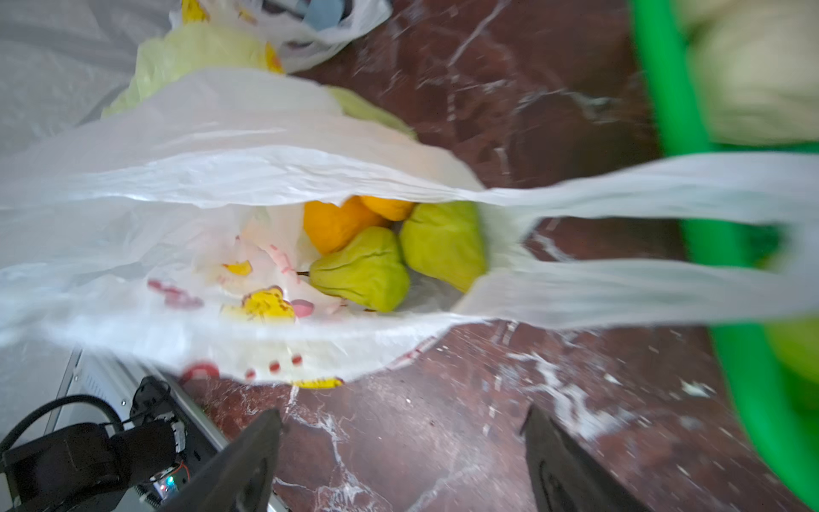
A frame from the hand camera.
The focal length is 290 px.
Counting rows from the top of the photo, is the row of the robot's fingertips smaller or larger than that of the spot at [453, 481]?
smaller

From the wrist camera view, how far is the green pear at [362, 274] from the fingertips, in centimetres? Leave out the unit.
13.3

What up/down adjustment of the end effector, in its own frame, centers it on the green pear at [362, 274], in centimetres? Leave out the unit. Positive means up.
-2.1

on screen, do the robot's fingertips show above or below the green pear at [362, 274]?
below

